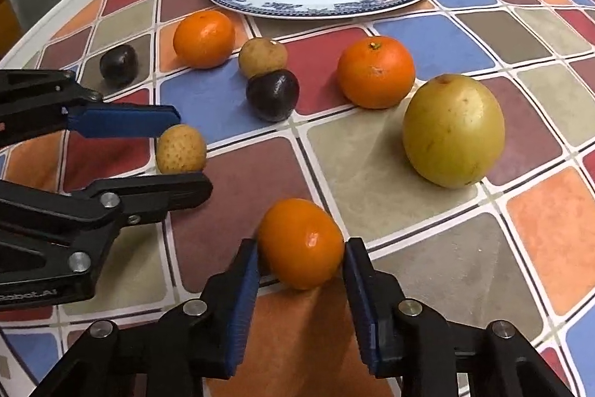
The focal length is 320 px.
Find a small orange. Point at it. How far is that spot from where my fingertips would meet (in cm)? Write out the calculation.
Where the fingertips would meet: at (304, 249), depth ≈ 12.9 cm
Small orange: at (300, 243), depth ≈ 10.6 cm
Forward = object depth − fingertip depth = 10.6 − 12.9 = -2.3 cm
Right of the fingertips ≈ -0.1 cm
Down from the fingertips ≈ -0.9 cm
Distance = √(forward² + right² + down²) = √((-2.3)² + (-0.1)² + (-0.9)²) = 2.5 cm
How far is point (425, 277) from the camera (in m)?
0.121
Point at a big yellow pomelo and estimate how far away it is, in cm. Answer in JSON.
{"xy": [454, 131], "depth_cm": 11.3}
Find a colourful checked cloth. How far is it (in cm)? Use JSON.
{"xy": [556, 95], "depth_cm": 16.9}
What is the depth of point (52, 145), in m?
0.180
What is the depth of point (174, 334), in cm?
6.4
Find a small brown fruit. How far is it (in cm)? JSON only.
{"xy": [181, 148], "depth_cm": 14.0}
